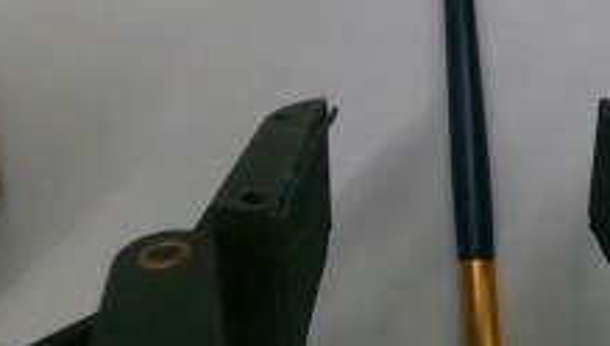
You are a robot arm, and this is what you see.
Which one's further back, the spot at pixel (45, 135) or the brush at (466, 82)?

the spot at pixel (45, 135)

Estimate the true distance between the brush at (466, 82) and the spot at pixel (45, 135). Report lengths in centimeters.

about 10.0cm

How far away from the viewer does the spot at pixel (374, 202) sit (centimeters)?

about 13.3cm

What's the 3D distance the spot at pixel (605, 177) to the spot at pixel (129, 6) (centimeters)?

about 11.9cm

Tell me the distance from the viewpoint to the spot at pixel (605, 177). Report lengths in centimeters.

about 9.0cm

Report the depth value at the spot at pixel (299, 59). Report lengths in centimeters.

about 14.2cm

